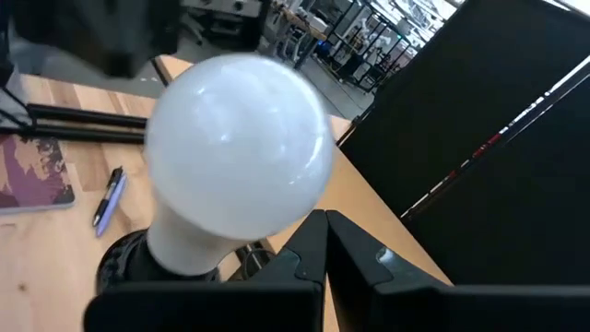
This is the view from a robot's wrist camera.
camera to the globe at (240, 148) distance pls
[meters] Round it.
~0.08 m.

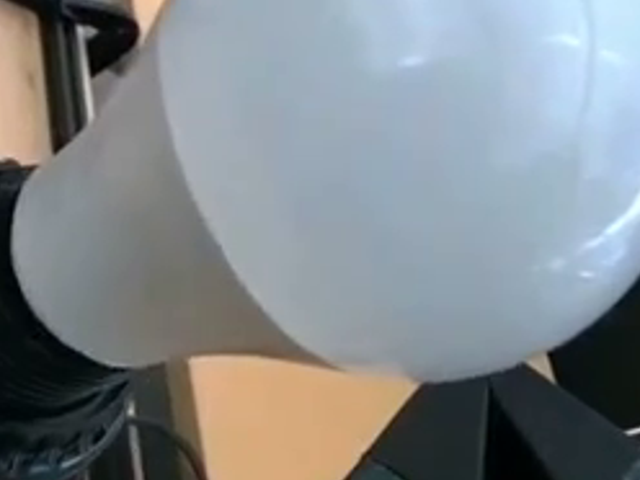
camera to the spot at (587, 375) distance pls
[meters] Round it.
~1.20 m.

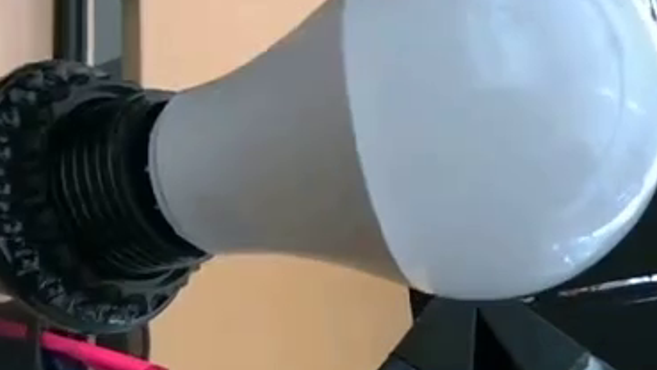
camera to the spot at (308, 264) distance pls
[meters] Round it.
~0.85 m.

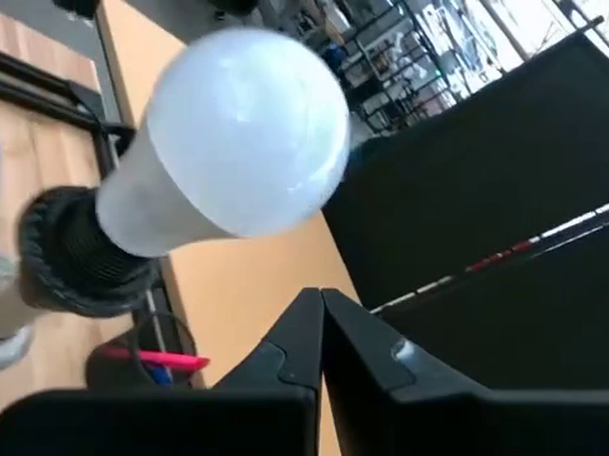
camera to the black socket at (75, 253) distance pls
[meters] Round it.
~0.14 m.

